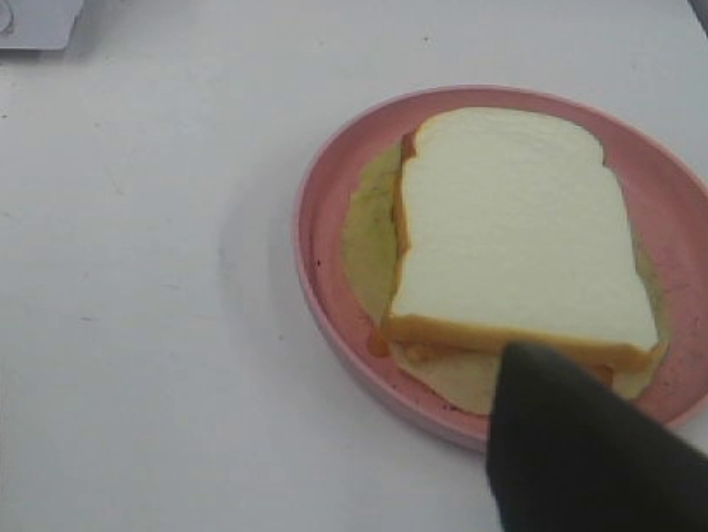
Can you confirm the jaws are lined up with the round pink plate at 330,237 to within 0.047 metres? no
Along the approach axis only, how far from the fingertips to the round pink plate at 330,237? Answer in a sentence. Measured along the approach axis, the fingertips are short of the round pink plate at 330,237 by 0.288 metres.
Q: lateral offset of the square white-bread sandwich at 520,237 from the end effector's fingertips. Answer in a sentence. Relative to the jaws, the side-to-side position of the square white-bread sandwich at 520,237 is 0.127 metres to the right.
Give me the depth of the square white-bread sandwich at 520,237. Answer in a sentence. The estimated depth of the square white-bread sandwich at 520,237 from the camera is 0.380 metres.
